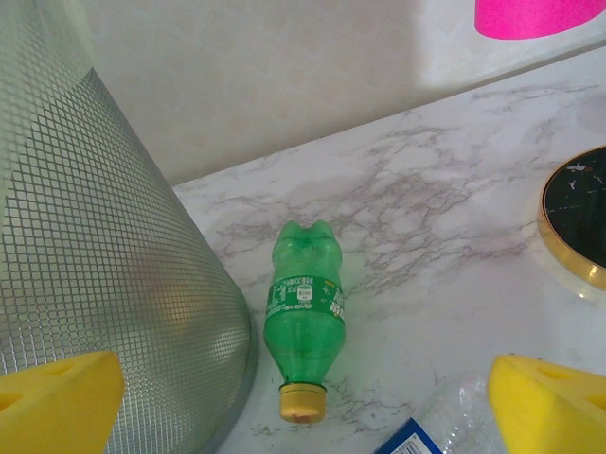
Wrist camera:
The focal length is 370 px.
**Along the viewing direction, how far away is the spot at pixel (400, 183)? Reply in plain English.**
The estimated depth of the spot at pixel (400, 183) from the camera is 40.4 cm.

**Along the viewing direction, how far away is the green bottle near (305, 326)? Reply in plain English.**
The estimated depth of the green bottle near (305, 326) from the camera is 25.8 cm.

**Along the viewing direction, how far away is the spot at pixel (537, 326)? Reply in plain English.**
The estimated depth of the spot at pixel (537, 326) from the camera is 26.0 cm.

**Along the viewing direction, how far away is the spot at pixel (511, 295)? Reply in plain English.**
The estimated depth of the spot at pixel (511, 295) from the camera is 28.1 cm.

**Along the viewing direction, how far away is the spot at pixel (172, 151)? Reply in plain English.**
The estimated depth of the spot at pixel (172, 151) from the camera is 53.2 cm.

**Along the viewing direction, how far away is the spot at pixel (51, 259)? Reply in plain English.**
The estimated depth of the spot at pixel (51, 259) from the camera is 15.8 cm.

